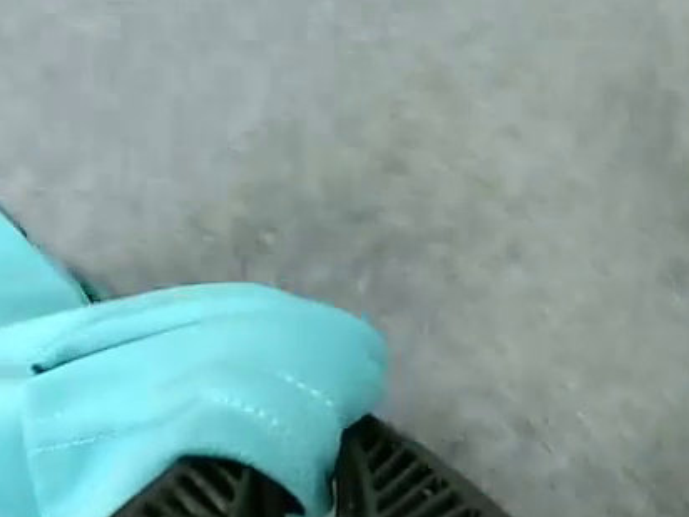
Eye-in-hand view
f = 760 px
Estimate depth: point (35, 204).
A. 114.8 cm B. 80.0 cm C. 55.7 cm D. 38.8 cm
D. 38.8 cm
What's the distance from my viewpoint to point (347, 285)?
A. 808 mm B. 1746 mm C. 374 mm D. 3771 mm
C. 374 mm
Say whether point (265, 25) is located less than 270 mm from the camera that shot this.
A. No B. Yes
A. No
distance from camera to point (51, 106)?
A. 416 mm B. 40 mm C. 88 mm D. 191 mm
A. 416 mm
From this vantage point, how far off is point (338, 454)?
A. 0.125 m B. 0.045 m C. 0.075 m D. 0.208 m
A. 0.125 m
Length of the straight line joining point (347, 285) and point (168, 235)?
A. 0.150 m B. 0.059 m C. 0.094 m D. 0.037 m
C. 0.094 m
